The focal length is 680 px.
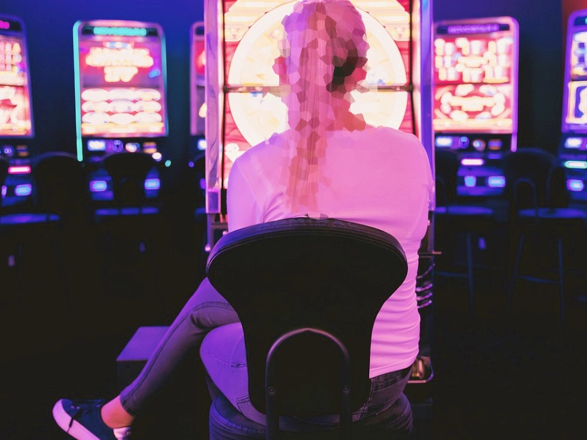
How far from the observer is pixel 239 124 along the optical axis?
1932 mm

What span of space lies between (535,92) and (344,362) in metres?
4.41

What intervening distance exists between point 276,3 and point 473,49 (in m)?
2.80

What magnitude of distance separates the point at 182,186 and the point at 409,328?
14.3 ft

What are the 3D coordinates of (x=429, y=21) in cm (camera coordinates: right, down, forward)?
(38, -55, 189)

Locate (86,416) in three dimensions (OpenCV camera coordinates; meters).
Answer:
(-0.51, 0.48, 1.70)

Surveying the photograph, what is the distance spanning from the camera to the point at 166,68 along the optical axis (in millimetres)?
5564

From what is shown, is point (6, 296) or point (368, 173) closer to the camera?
point (368, 173)

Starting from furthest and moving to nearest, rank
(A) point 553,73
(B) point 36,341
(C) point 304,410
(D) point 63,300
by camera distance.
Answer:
(A) point 553,73
(D) point 63,300
(B) point 36,341
(C) point 304,410

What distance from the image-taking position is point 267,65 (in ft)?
6.35

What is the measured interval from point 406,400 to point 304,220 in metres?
0.49

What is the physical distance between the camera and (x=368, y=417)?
1.16 meters

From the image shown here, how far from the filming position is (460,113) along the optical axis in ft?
14.6

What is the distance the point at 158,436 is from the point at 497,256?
3.05 m

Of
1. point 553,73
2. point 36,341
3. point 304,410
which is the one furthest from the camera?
point 553,73

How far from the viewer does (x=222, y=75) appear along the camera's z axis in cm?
190

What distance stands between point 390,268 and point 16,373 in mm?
2395

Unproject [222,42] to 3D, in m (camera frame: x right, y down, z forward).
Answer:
(-0.20, -0.49, 1.91)

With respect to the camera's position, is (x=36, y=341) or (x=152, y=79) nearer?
(x=36, y=341)

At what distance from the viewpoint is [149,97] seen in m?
4.80

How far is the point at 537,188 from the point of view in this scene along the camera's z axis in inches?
139

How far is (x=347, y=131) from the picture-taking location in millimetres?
1124
